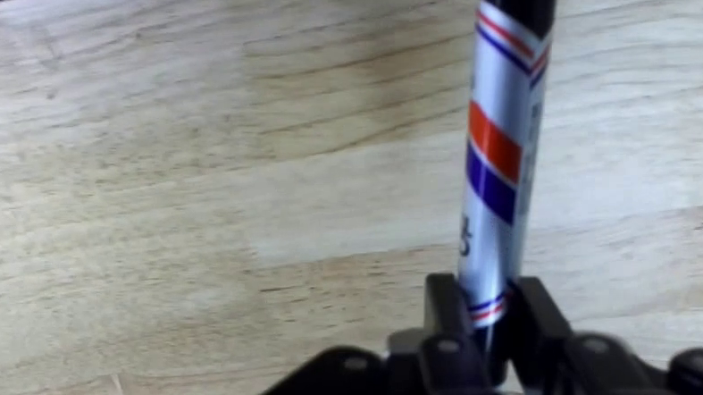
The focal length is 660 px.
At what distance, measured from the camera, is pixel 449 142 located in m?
0.275

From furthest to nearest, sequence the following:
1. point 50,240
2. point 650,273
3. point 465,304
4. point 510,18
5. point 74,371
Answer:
1. point 74,371
2. point 50,240
3. point 650,273
4. point 465,304
5. point 510,18

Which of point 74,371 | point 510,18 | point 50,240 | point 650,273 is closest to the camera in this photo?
point 510,18

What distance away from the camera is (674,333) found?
297 millimetres

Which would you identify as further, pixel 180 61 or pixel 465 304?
pixel 180 61

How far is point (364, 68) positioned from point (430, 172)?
52mm

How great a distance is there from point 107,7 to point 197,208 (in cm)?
9.2

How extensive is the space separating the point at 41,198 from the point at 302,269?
0.128 metres

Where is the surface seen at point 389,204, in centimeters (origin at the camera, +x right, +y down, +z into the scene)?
(1.7, 0.3, 29.0)

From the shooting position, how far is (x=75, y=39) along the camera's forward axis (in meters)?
0.280

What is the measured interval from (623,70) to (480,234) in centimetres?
14.0

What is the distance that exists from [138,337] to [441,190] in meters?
0.178

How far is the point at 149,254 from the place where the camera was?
31.9 centimetres

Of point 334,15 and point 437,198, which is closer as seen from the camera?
point 334,15

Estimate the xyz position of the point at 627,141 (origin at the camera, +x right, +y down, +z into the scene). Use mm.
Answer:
(111, -22, 264)

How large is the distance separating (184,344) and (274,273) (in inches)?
2.73

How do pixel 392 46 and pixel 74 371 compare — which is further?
pixel 74 371

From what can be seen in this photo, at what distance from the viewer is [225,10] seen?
266 millimetres

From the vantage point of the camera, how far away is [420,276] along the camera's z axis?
0.303 m

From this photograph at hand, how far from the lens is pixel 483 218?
14.7 centimetres

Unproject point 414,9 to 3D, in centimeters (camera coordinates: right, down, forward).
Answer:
(2.4, -7.2, 25.6)

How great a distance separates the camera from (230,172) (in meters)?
0.295

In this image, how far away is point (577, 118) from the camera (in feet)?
0.863
